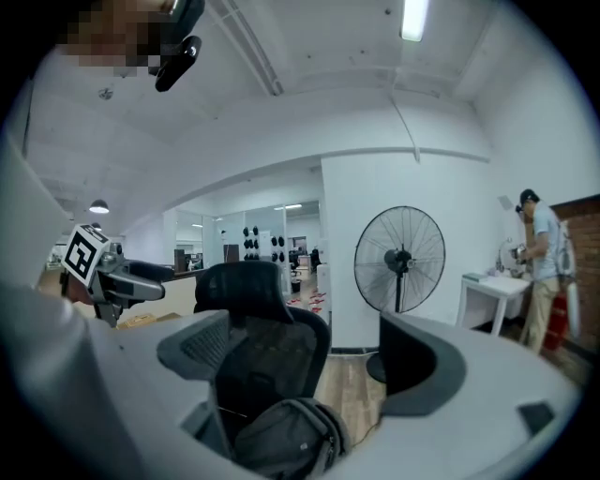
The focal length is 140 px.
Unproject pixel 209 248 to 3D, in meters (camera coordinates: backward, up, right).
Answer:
(-4.038, -0.205, -2.893)

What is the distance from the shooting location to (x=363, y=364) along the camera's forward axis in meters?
1.068

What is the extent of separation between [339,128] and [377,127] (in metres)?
0.419

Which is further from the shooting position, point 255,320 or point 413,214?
point 413,214

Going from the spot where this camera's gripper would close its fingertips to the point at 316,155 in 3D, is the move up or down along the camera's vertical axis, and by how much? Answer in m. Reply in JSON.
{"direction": "up", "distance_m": 0.988}

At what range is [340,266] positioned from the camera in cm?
133.5

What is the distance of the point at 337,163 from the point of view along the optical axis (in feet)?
4.442

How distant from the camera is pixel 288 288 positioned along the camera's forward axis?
11.741 ft

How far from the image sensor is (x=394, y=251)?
93.5cm

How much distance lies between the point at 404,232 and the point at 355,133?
3.865ft

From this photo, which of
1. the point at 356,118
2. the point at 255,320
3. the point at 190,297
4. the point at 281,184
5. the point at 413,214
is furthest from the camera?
the point at 281,184

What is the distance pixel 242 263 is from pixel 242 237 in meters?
3.792

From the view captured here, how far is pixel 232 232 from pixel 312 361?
168.36 inches

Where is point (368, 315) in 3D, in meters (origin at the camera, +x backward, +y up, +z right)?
(-1.244, -0.731, 0.683)

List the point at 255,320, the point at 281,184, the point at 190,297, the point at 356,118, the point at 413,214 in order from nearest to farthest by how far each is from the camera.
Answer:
the point at 255,320 → the point at 413,214 → the point at 190,297 → the point at 356,118 → the point at 281,184

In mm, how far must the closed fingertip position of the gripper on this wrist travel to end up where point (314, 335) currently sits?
313

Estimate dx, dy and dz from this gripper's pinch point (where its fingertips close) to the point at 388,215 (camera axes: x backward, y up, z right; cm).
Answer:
(-77.5, 24.3, 61.8)

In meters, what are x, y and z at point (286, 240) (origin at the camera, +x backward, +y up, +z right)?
(-3.580, 0.050, -0.363)

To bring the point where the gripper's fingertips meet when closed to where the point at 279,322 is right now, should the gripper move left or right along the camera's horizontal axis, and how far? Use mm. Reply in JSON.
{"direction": "left", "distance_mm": 52}

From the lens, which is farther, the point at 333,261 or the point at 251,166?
the point at 251,166

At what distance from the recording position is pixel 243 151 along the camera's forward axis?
160.8 centimetres

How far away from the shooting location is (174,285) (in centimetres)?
89.5

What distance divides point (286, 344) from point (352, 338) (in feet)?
4.296

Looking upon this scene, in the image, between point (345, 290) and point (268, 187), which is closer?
point (345, 290)

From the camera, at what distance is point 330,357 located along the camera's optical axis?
1.257 meters

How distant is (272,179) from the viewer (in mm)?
3672

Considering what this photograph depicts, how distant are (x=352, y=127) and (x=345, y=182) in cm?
67.0
